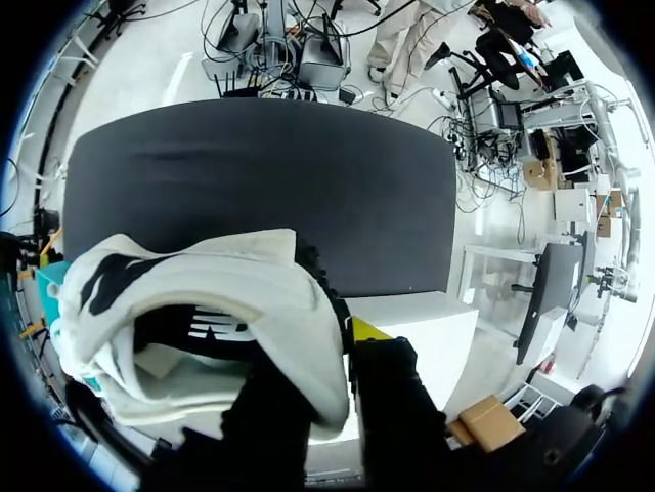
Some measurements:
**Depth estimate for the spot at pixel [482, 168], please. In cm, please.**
130

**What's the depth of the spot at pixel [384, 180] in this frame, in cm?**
43

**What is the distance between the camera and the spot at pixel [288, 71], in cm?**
89

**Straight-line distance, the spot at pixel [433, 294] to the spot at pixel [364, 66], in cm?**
149

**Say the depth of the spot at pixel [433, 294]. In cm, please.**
45

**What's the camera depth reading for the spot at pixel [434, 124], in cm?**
128

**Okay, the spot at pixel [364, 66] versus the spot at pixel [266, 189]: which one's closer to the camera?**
spot at pixel [266, 189]

